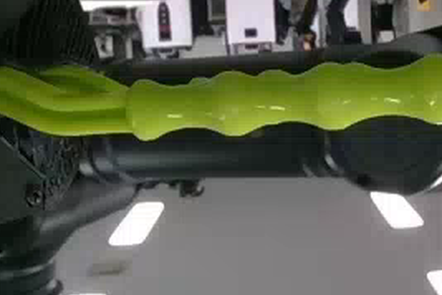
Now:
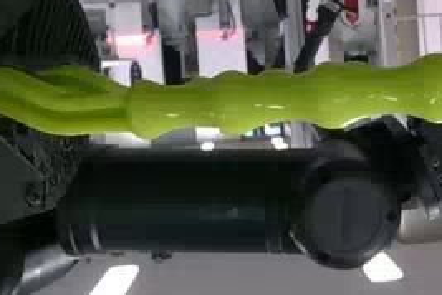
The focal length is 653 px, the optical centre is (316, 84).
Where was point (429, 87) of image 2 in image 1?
moved
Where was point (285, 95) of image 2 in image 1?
moved
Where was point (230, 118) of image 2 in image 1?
moved
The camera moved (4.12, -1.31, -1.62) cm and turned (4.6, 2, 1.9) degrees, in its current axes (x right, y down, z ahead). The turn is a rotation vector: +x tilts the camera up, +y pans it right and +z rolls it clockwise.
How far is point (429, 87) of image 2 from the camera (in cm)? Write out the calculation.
Match in image 1: it moved, so can't triangulate
Estimated depth ≈ 14.0 cm
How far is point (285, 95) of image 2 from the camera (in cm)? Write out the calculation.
Match in image 1: it moved, so can't triangulate
Estimated depth ≈ 14.0 cm
